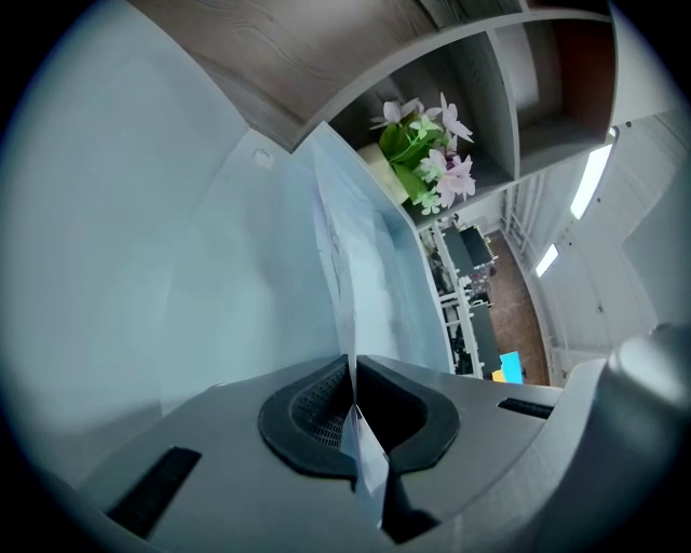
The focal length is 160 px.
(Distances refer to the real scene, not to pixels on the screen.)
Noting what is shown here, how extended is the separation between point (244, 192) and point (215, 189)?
23mm

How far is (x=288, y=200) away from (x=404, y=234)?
18.2 cm

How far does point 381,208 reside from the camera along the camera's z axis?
23.0 cm

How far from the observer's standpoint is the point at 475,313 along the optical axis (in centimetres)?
173.3

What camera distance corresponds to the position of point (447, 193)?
190 mm

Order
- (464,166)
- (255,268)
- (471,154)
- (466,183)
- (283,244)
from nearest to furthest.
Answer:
(255,268) → (283,244) → (464,166) → (466,183) → (471,154)

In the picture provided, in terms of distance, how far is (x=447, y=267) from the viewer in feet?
7.01

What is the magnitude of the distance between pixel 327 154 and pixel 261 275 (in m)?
0.15

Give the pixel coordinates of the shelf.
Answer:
(502, 97)

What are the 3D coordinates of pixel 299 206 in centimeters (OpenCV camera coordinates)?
(-4.9, -6.6, 14.6)

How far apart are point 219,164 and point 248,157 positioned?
1.35 inches

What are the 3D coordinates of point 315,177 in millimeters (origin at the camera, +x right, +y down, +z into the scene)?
(-41, -114, 171)

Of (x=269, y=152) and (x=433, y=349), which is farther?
(x=433, y=349)

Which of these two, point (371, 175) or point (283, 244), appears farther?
point (371, 175)

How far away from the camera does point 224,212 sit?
0.09 m

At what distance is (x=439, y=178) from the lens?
6.84 inches

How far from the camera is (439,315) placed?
0.20 m

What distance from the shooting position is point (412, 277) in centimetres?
23.1

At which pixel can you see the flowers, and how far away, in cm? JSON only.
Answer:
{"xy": [427, 150], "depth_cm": 17.7}
